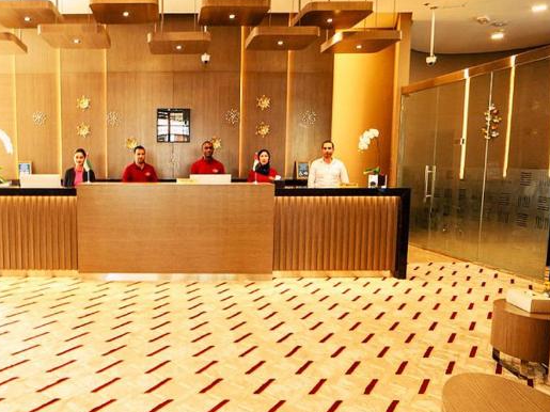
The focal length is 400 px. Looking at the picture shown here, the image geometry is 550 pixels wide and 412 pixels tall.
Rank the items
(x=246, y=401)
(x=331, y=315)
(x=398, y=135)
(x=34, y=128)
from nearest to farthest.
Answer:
1. (x=246, y=401)
2. (x=331, y=315)
3. (x=34, y=128)
4. (x=398, y=135)

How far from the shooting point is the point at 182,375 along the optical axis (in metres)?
2.92

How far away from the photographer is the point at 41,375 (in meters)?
2.67

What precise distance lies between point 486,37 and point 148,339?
10.9m

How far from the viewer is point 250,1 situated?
15.1 feet

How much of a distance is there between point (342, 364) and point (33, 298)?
324 centimetres

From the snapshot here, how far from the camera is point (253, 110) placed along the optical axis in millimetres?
7939

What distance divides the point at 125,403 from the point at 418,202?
708cm

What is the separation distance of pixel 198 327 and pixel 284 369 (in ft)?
3.18

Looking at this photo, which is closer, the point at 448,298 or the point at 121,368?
the point at 121,368

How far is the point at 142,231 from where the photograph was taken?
4751 mm

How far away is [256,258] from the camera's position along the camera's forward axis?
5.21 metres

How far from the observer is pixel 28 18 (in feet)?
13.7

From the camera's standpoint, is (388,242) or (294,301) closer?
(294,301)

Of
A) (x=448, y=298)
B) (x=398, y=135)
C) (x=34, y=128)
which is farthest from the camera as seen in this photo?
(x=398, y=135)

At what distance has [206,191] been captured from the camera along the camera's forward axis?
16.0 ft

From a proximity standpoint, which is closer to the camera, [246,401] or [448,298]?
[246,401]

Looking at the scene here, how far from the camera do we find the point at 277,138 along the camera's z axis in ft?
26.5

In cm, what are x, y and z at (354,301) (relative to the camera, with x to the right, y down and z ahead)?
(79, 105, 488)

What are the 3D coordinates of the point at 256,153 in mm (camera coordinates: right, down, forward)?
(-439, -1048, 7930)

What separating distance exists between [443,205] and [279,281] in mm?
3834

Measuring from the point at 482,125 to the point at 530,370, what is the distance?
4408 millimetres

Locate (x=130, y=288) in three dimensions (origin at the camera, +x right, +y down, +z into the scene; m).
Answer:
(-1.76, 1.00, 4.63)
